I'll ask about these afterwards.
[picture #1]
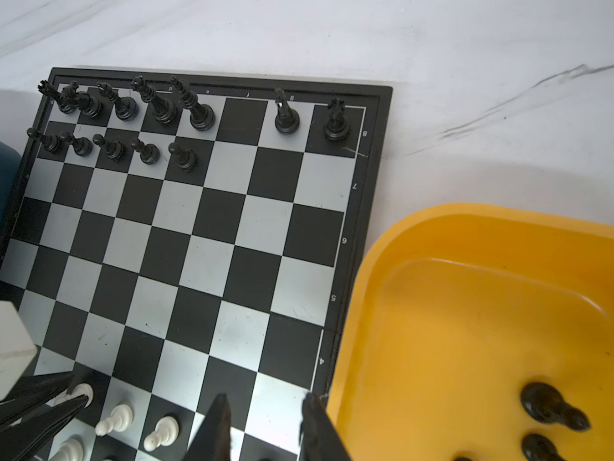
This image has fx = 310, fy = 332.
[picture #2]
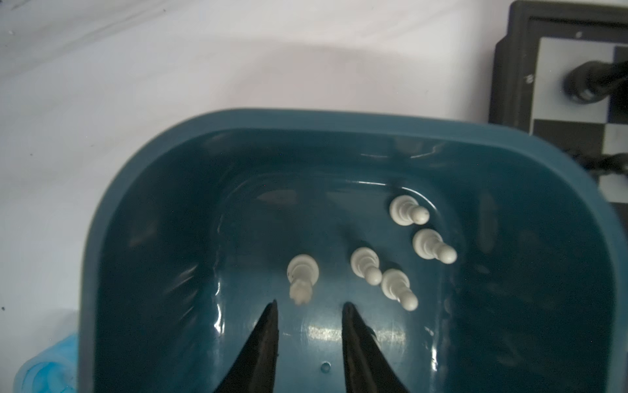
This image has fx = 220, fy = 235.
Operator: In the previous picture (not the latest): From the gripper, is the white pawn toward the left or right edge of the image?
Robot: left
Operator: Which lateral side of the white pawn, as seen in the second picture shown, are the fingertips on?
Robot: left
